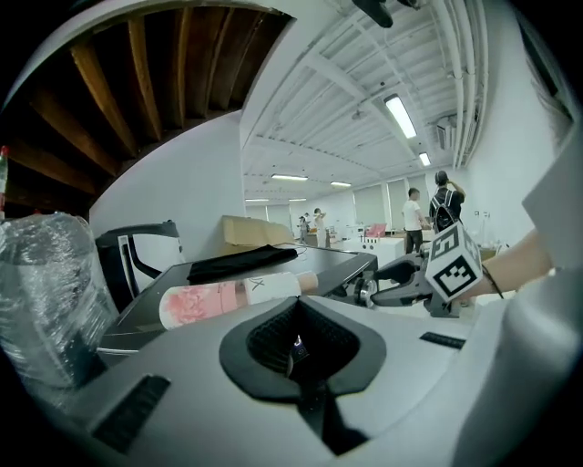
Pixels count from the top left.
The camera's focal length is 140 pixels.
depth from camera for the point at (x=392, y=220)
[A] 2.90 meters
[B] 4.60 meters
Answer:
B
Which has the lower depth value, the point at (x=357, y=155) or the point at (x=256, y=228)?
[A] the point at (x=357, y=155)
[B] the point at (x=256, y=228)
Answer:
B
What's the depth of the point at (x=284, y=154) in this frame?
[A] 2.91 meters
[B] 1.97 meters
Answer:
A
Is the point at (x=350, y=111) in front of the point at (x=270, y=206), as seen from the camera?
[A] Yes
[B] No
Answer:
A
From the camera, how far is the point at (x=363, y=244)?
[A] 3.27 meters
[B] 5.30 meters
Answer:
A
